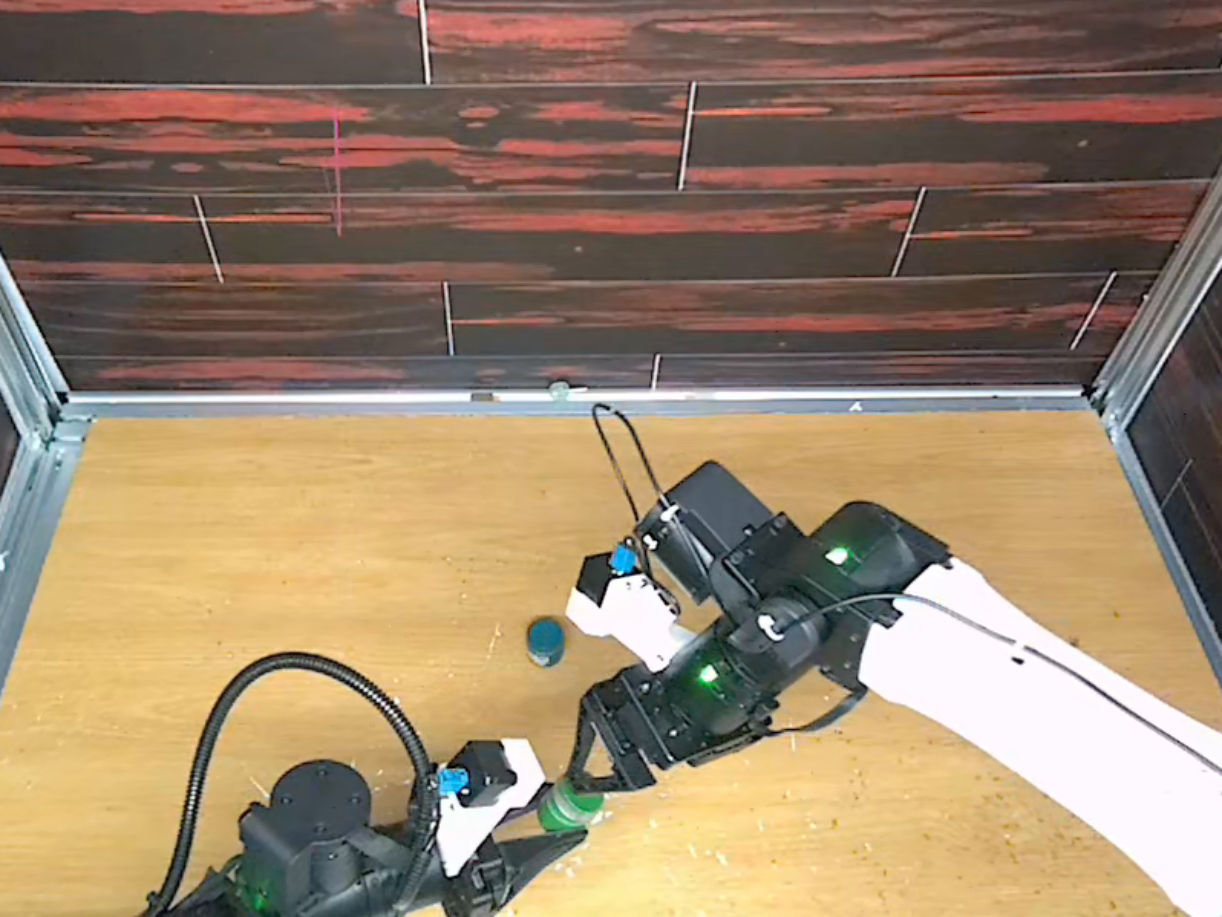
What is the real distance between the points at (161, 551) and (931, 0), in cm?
84.8
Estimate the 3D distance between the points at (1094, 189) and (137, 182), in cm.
89.0
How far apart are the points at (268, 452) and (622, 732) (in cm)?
64.7
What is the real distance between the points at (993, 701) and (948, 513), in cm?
67.5
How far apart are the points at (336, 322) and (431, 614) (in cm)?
33.7
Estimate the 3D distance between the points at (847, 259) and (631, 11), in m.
0.350
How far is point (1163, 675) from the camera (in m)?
1.027
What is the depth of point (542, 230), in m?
1.084
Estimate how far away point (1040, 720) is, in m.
0.488
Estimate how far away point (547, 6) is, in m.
0.894
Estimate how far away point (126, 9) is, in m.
0.898
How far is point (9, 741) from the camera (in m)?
0.984
